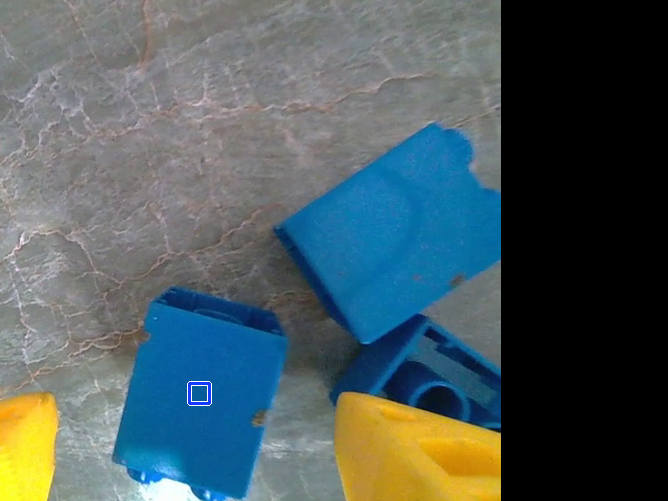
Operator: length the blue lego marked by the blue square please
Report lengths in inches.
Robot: 1.8
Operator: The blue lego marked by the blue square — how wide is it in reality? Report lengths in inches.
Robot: 1.2
